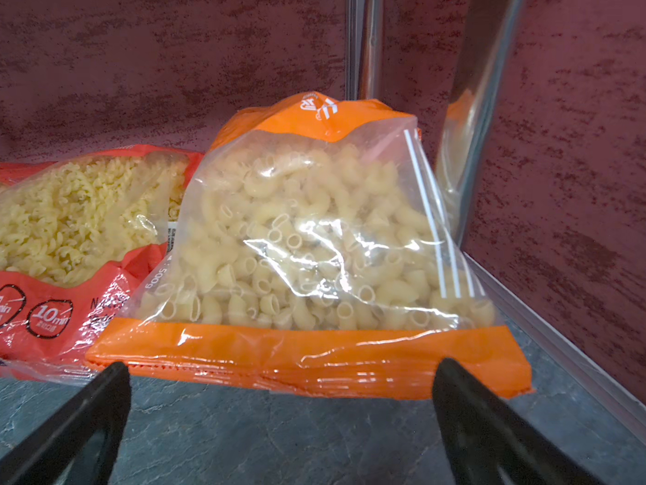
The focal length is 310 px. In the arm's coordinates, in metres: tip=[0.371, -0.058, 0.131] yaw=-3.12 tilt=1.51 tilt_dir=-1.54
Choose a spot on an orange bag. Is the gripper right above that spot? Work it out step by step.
Orange bag: pixel (314, 289)
Where the gripper would land: below the picture
Gap right in the picture ≈ 0.017 m
Gap up in the picture ≈ 0.053 m
Picture right, in the arm's axes = (cos(yaw), sin(yaw)) = (cos(-3.12), sin(-3.12)) = (-1.000, -0.022)
Picture up, in the arm's axes = (-sin(yaw), cos(yaw)) = (0.022, -1.000)
Move = gap right × picture right + gap up × picture up = 0.017 × (-1.000, -0.022) + 0.053 × (0.022, -1.000) = (-0.016, -0.053) m
Target = tip + move = (0.371, -0.058) + (-0.016, -0.053) = (0.355, -0.111) m
Distance to move = √((-0.016)² + (-0.053)²) = 0.055 m
Lined up (within 0.02 m)? 0.055 ≥ 0.02, so no
